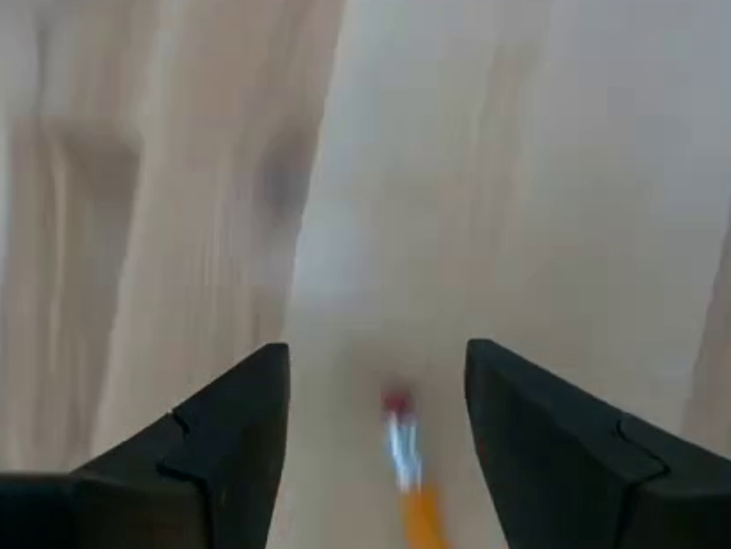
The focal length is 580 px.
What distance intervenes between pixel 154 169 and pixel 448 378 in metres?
0.087

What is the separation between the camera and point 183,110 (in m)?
0.137

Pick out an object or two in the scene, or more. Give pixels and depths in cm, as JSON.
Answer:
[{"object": "orange pencil", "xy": [416, 503], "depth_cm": 13.1}]

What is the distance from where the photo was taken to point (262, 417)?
0.080 metres

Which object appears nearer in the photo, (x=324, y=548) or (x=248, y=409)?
(x=248, y=409)

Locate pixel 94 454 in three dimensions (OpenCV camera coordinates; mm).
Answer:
(-70, 46, 142)

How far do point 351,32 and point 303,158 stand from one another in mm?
31

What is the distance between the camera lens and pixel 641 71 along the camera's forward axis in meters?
0.122

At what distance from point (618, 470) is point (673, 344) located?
0.232 feet

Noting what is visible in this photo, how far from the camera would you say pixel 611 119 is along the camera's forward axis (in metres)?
0.124

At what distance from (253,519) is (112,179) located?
0.098 meters

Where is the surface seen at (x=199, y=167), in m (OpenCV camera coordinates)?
(-0.041, -0.026, 0.137)

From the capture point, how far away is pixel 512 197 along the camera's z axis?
0.416 feet

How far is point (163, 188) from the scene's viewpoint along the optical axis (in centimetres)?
13.8

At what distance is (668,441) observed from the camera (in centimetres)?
6.9

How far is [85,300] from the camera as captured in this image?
0.466ft

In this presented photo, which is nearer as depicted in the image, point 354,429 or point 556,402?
point 556,402
